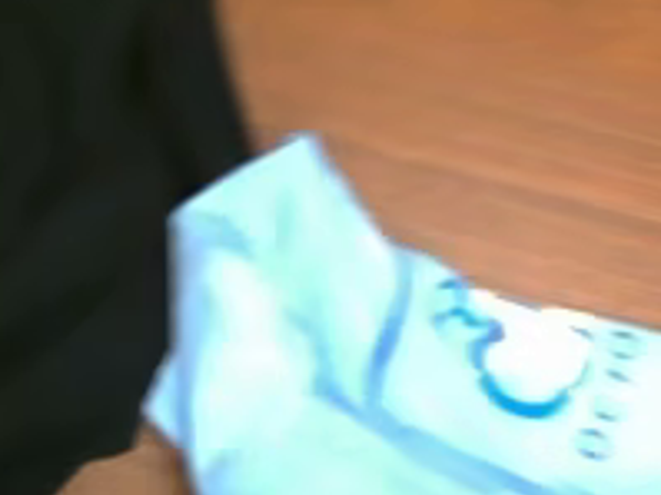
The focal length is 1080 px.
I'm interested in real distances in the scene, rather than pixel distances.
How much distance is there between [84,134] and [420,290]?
6.73 inches

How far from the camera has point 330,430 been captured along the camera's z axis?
468mm

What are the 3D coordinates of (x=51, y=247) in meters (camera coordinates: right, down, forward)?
(-0.120, 0.000, 0.474)

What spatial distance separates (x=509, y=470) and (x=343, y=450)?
91 mm

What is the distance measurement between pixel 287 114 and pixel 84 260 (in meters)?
0.13

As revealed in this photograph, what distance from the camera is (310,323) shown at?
1.569 feet

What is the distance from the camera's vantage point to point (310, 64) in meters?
0.55

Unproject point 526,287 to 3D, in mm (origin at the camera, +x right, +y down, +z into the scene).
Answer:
(99, 20, 541)

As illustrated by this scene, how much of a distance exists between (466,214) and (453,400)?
97 millimetres

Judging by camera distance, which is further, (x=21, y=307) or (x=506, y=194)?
(x=506, y=194)

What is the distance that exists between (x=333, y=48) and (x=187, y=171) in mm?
111

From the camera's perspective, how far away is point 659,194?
56.5 cm

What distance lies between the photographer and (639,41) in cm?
58.5

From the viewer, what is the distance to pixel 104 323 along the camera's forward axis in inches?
18.69

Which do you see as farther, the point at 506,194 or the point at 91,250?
the point at 506,194

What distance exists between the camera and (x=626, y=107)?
0.57m

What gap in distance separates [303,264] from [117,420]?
10.6 cm

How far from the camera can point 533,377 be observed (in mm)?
526

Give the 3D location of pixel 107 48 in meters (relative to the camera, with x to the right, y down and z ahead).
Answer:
(-0.105, -0.095, 0.513)

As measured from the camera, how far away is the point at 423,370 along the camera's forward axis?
502 millimetres
